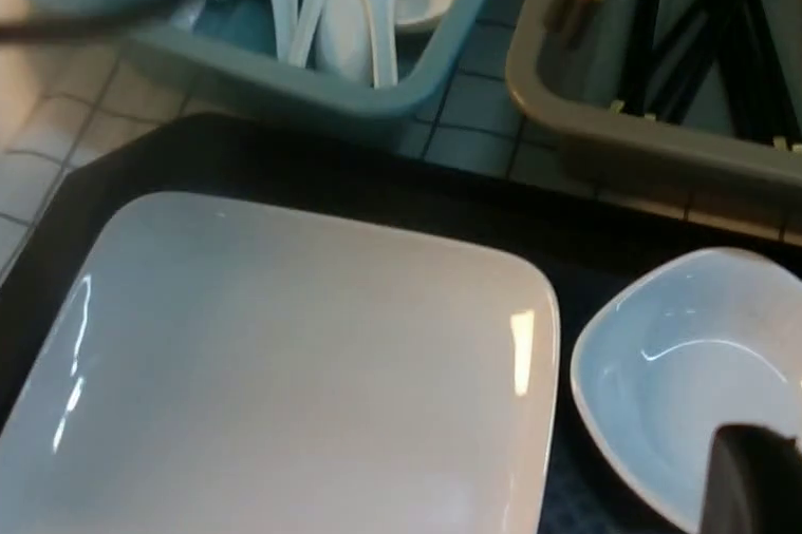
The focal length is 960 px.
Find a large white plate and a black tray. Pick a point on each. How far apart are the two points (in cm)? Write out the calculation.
Large white plate: pixel (272, 444), depth ≈ 44.2 cm
Black tray: pixel (596, 244), depth ≈ 48.9 cm
Gap in the image plane ≈ 18.2 cm
Depth gap = 48.9 - 44.2 = 4.7 cm
Total distance = √(gap in the image plane² + depth gap²) = √(18.2² + 4.7²) = 18.8 cm
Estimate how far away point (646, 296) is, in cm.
45.3
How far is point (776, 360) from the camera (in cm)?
44.9
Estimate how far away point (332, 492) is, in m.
0.429
